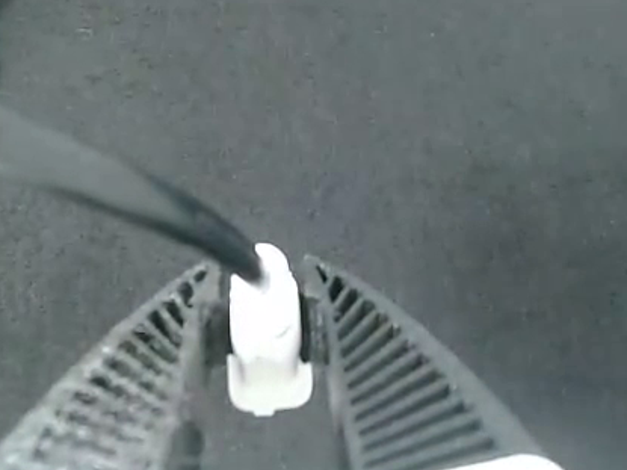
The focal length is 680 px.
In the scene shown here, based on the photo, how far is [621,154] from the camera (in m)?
0.263

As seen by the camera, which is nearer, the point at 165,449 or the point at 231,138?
the point at 165,449

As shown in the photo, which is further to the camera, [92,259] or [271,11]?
[271,11]

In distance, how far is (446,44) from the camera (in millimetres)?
280

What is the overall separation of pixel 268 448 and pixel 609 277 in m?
0.133

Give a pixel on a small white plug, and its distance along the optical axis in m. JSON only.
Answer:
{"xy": [268, 340], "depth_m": 0.118}

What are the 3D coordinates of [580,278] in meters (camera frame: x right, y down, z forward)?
(0.095, 0.015, 0.247)

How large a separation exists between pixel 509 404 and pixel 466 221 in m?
0.065

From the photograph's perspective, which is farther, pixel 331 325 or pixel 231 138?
pixel 231 138

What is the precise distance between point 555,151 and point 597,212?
2.8 cm

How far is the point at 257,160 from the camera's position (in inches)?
10.33

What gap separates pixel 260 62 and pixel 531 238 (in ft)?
0.415

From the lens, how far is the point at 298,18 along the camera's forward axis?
0.933 feet

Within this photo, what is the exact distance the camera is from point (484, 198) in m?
0.257

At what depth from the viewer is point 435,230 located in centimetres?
25.3

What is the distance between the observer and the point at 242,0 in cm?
28.7

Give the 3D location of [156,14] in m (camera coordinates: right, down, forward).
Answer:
(-0.067, -0.093, 0.285)

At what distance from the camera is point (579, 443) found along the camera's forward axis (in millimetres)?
229
